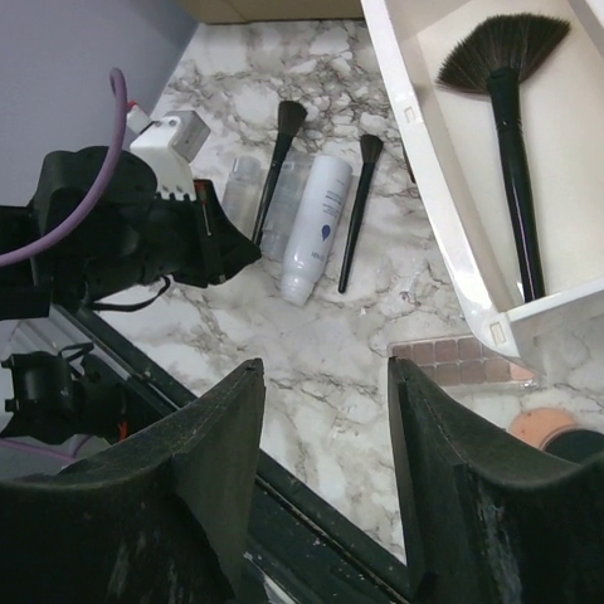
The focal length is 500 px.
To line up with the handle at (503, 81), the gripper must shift right.
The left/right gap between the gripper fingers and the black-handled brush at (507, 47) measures ten centimetres to the right.
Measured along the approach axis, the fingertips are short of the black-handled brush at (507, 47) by twenty-three centimetres.
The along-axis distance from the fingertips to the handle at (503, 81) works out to twenty centimetres.
